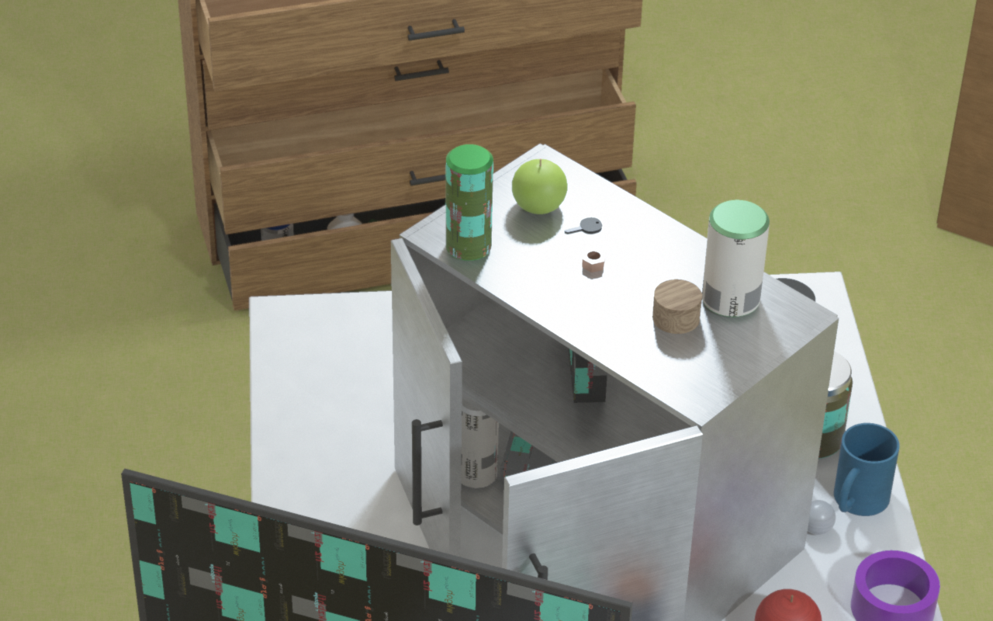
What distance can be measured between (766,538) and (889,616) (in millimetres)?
169

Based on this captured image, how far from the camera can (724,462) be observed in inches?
103.70

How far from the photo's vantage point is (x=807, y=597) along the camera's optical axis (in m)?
2.78

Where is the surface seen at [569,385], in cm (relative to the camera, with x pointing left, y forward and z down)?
(-8.8, 286.0, 9.0)

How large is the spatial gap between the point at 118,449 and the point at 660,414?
1.61 meters

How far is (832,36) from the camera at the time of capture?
5.16 meters

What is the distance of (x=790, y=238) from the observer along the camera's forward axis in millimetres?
4644

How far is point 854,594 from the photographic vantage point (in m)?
2.84

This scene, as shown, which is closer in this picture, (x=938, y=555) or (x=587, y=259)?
(x=587, y=259)

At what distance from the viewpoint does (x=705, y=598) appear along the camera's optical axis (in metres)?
2.77

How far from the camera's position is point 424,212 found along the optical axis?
4.64m

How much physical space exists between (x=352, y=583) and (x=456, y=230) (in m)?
0.51

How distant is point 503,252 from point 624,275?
0.14m

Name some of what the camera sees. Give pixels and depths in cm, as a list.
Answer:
- mug (866, 469): 292.0 cm
- can (468, 202): 268.0 cm

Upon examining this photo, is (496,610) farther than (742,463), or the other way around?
(742,463)

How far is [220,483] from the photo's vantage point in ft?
13.53

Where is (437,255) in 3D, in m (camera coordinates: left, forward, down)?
(0.067, 2.749, -0.063)
